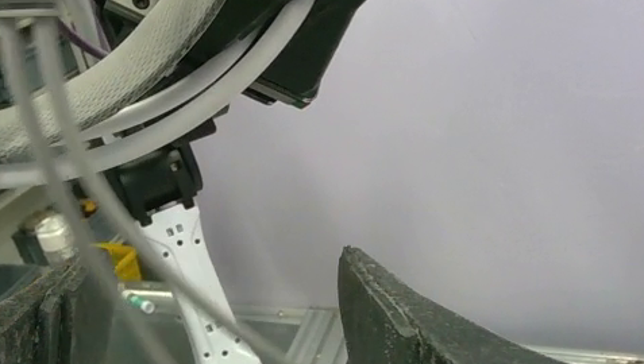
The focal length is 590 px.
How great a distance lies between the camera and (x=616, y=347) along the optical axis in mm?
783

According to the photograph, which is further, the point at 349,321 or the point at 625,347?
the point at 625,347

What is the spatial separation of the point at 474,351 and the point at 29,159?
0.117m

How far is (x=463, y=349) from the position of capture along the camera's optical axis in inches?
3.25

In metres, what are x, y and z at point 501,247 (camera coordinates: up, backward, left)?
(-0.082, -0.768, -0.221)

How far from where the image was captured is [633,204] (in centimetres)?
69.4

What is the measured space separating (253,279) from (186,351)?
15.0 cm

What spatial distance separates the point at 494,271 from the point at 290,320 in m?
0.310

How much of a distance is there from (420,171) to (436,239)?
10.0 centimetres

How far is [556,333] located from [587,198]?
20.1 centimetres

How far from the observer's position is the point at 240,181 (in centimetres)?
84.4

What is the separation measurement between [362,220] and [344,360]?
0.631ft

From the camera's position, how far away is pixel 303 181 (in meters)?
0.813

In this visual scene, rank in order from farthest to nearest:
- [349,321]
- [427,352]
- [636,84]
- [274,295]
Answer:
1. [274,295]
2. [636,84]
3. [349,321]
4. [427,352]

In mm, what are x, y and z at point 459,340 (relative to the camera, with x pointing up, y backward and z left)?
(-23, -88, -20)

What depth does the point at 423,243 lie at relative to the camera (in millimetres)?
799

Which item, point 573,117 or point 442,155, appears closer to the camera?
point 573,117

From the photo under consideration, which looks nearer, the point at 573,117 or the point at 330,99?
the point at 573,117

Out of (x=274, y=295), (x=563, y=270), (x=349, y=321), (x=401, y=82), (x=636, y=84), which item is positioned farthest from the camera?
(x=274, y=295)

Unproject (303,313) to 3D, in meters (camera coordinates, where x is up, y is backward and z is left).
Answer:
(-0.205, -0.915, 0.032)

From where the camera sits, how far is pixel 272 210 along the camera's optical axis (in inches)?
33.52

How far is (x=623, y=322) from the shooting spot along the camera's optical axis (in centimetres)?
76.4

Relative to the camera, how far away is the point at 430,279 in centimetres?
82.3
